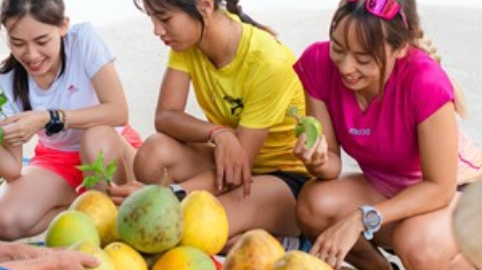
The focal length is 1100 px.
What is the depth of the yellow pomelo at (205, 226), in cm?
282.0
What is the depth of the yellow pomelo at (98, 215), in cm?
290.4
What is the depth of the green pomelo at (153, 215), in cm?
268.0
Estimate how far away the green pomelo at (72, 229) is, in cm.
271.9
